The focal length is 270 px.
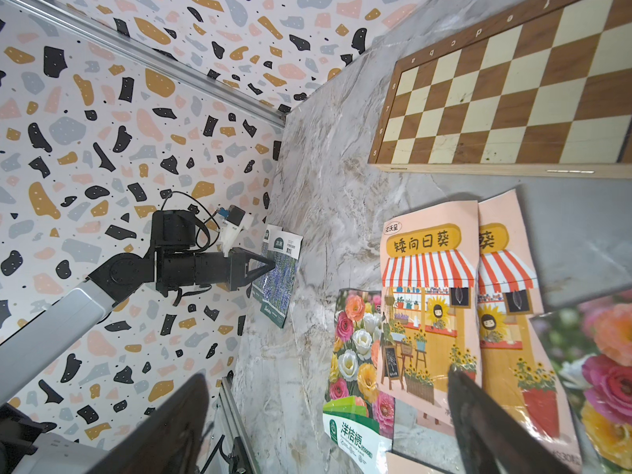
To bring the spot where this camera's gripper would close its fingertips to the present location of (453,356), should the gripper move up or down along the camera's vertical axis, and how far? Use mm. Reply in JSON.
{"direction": "down", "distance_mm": 42}

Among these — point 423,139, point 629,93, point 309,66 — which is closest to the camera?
point 629,93

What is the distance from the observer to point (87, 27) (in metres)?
0.58

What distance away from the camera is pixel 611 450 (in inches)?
5.37

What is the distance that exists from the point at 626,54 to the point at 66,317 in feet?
2.00

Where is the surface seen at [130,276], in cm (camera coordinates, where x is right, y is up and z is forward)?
(-28.2, -5.6, 42.1)

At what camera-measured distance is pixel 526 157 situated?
17.4cm

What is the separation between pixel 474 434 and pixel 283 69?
0.67 metres

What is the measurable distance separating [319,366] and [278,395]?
0.14 metres

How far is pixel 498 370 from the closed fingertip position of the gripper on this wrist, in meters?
0.16

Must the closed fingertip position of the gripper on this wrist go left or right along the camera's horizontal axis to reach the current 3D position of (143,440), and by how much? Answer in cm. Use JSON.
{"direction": "left", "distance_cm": 4.8}

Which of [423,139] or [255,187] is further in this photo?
[255,187]

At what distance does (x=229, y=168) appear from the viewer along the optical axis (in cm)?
75.8

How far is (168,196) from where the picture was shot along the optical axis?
0.70 metres

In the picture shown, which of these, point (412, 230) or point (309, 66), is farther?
point (309, 66)

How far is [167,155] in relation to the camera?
68.8 cm

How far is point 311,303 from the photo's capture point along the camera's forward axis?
437mm

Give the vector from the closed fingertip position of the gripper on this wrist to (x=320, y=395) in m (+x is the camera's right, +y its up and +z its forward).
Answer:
(0.001, -0.156, 0.276)

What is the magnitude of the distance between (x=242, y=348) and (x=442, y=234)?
0.60 meters

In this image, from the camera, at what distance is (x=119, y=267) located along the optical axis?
0.42 meters

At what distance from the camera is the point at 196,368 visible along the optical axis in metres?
0.75

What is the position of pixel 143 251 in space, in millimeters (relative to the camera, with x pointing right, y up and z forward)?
(-427, -34, 682)

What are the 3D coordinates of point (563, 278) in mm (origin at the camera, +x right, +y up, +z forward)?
(163, -25, 166)

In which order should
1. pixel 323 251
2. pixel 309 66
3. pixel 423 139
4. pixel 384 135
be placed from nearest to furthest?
pixel 423 139
pixel 384 135
pixel 323 251
pixel 309 66

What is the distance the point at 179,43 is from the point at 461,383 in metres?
0.75

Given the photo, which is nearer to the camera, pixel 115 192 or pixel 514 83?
pixel 514 83

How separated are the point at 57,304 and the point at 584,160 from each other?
0.58 m
